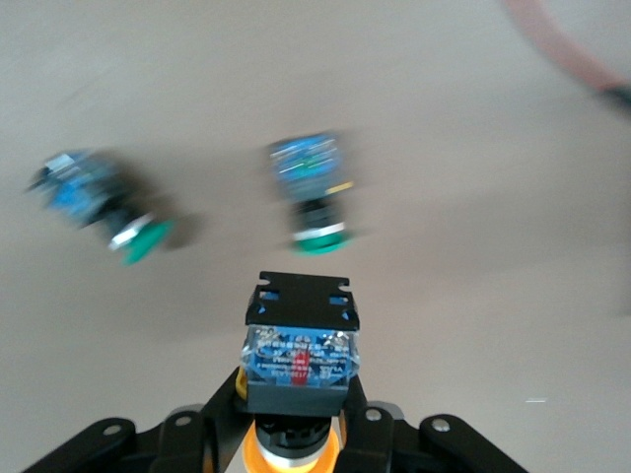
the point at (488,293) rearward offset from the point at (410,447): 20.1cm
distance to the point at (195,341) minus distance to the yellow-capped button @ (298,356): 20.4cm
line length the point at (410,447) to the yellow-capped button @ (298,356): 4.1cm
sensor-to-point at (43,273) distance: 29.5cm
distance from the point at (43,273) to the point at (584,187): 41.3cm
the point at (584,187) depth (from camera): 27.5cm
depth to the point at (550,299): 31.1cm
